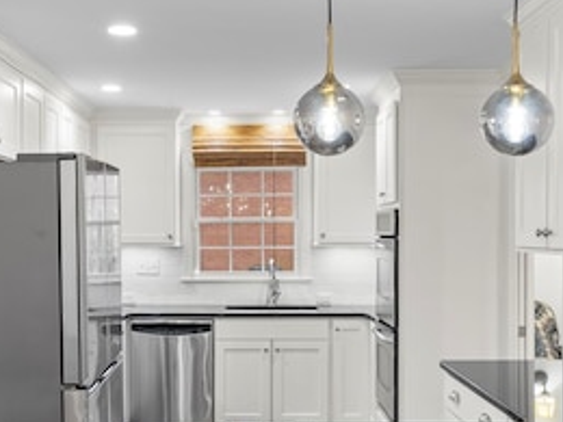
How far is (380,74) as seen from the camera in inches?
174

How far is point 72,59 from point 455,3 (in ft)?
6.50

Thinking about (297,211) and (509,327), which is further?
(297,211)

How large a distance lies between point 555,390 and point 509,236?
1804 millimetres

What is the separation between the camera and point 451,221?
431cm

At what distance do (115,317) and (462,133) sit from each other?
85.6 inches

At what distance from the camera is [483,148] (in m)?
4.32

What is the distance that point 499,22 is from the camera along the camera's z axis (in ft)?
10.9

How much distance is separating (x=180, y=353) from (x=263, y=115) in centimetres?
189

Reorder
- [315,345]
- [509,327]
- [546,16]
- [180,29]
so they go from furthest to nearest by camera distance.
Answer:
[315,345] > [509,327] > [180,29] > [546,16]

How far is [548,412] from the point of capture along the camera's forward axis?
92.4 inches

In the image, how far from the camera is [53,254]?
2.95 metres

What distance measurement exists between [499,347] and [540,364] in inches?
49.1

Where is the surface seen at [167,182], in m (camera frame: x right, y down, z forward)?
(-0.84, -0.21, 5.53)

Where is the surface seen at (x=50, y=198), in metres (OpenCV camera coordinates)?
(-0.91, -0.05, 2.96)

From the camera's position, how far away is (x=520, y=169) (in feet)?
10.00

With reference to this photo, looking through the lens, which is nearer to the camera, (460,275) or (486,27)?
(486,27)

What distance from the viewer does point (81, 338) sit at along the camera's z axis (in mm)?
2981

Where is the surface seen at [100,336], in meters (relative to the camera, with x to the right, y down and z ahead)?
(-0.78, 0.54, 3.23)

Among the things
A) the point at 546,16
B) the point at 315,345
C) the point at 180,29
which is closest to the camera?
the point at 546,16

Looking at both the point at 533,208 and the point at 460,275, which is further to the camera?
the point at 460,275

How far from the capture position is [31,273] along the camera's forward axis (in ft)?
9.66

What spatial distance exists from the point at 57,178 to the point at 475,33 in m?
1.96
